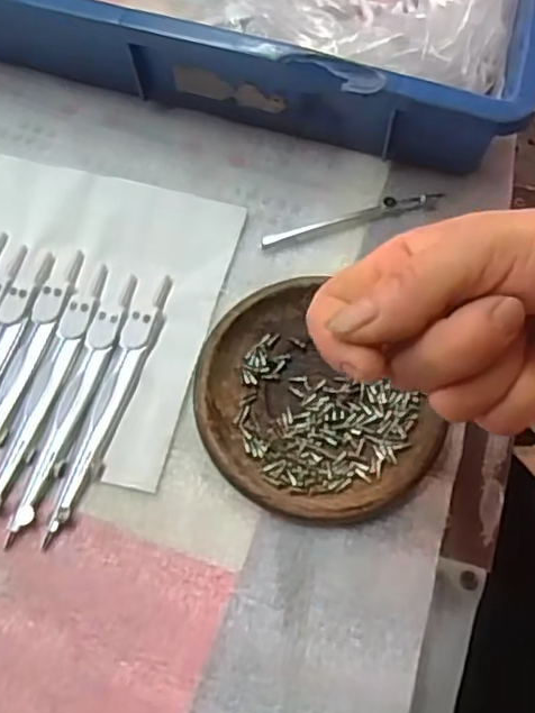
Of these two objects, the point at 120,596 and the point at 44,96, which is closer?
the point at 120,596

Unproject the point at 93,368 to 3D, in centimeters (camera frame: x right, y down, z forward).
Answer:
(-8.2, 0.2, 35.3)

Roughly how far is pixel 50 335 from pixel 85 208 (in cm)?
7.3

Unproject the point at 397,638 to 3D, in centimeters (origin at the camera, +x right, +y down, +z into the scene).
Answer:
(5.3, 10.7, 30.0)

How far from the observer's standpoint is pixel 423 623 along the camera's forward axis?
30.0 centimetres

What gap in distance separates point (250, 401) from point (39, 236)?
14.8 cm

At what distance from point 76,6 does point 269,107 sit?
0.371 ft

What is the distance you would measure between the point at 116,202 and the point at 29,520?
162mm

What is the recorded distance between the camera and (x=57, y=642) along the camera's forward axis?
0.320 metres

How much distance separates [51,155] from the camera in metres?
0.399

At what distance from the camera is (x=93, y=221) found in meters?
0.379

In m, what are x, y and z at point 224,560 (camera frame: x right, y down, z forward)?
(-0.016, 0.082, 0.322)

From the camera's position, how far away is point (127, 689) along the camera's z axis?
12.19 inches

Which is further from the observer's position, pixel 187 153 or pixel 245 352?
pixel 187 153

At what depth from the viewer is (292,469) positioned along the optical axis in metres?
0.324

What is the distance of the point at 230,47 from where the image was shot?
0.333 metres

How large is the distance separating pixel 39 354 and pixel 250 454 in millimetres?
116

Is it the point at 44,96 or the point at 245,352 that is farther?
the point at 44,96

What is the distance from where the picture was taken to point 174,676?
12.15 inches

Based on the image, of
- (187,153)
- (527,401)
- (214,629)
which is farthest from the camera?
(187,153)

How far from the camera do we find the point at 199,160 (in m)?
0.392

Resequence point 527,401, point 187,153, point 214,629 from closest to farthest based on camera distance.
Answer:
1. point 527,401
2. point 214,629
3. point 187,153
